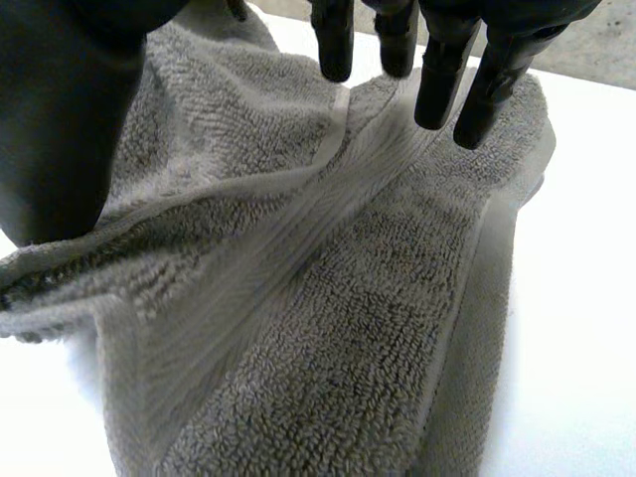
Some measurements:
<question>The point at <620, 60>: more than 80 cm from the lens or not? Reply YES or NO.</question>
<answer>NO</answer>
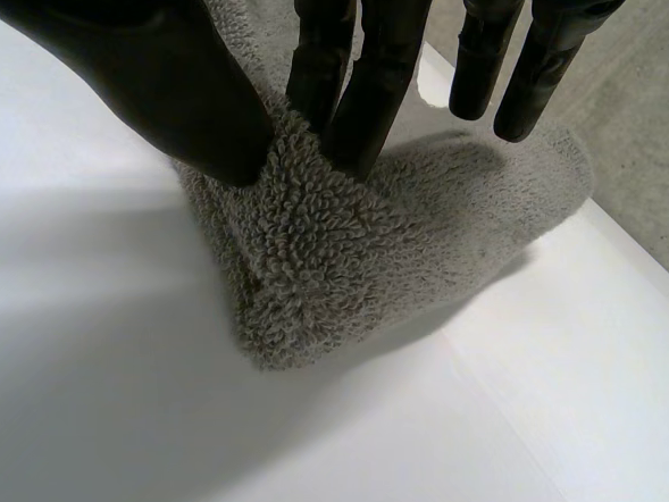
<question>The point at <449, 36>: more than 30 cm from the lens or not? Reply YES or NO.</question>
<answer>YES</answer>
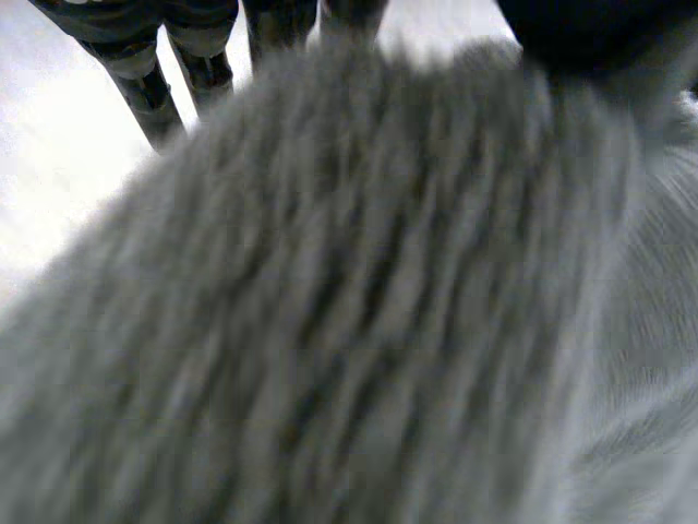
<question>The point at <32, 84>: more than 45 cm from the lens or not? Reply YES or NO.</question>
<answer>YES</answer>
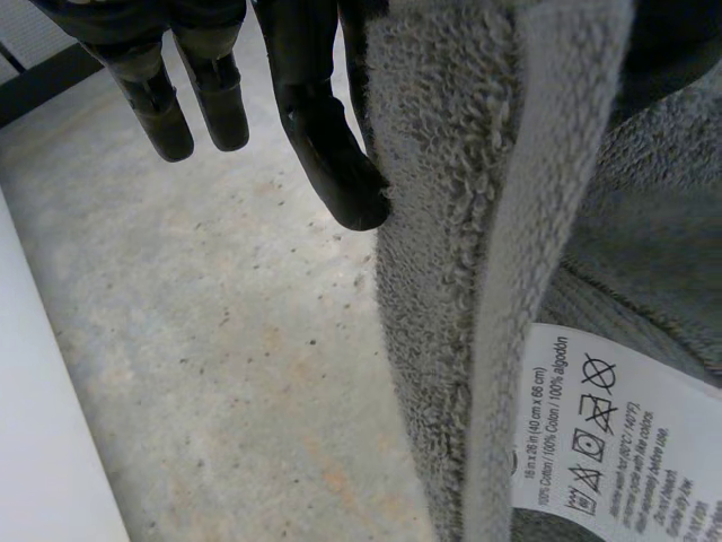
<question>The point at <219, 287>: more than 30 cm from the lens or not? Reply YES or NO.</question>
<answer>YES</answer>
